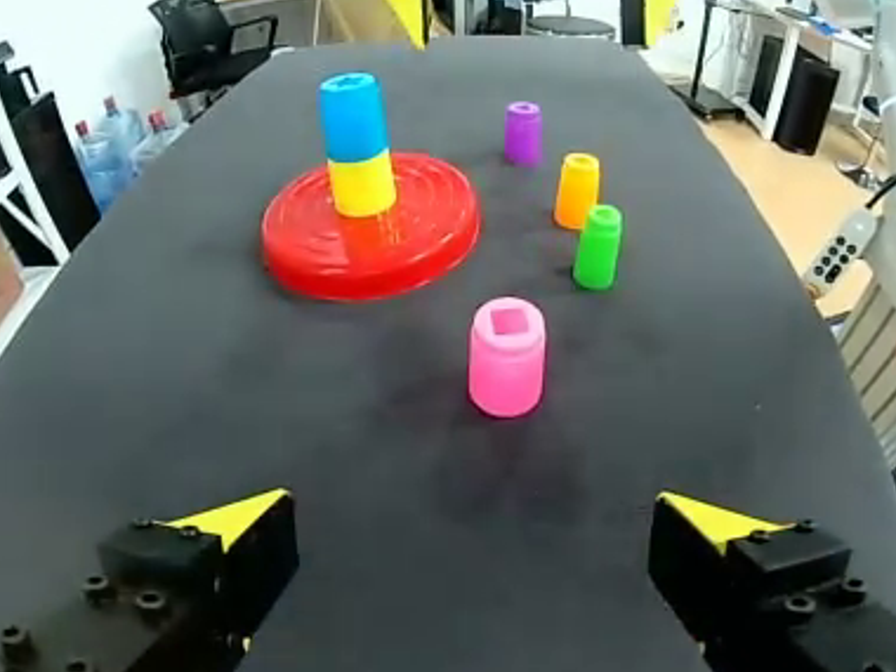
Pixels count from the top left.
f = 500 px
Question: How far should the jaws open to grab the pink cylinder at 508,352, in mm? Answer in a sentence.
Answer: In reality, the pink cylinder at 508,352 is 39mm wide.

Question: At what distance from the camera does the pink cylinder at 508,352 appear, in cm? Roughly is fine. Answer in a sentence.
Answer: Looking through the camera, the pink cylinder at 508,352 is about 23cm away.

